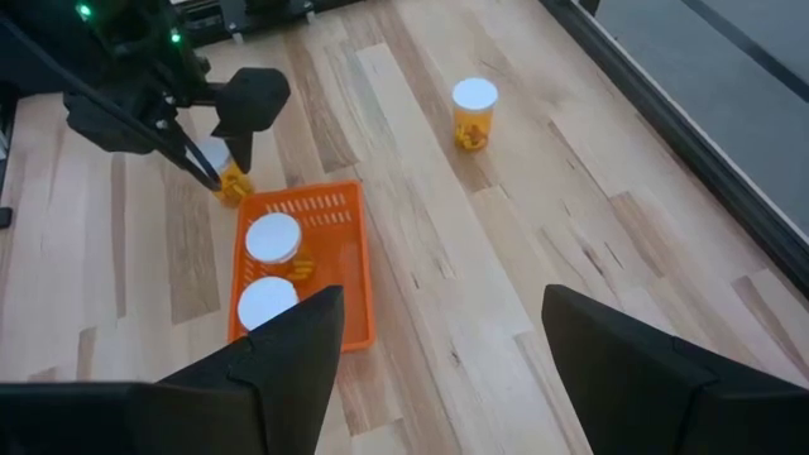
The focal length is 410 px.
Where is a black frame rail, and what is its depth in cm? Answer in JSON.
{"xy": [762, 221], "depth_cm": 37.0}
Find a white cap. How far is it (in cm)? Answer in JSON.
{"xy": [268, 298], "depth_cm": 31.3}
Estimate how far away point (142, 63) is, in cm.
28.9
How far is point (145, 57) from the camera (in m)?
0.289
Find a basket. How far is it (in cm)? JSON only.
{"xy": [324, 206], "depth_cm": 39.1}
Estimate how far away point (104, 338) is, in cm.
38.0
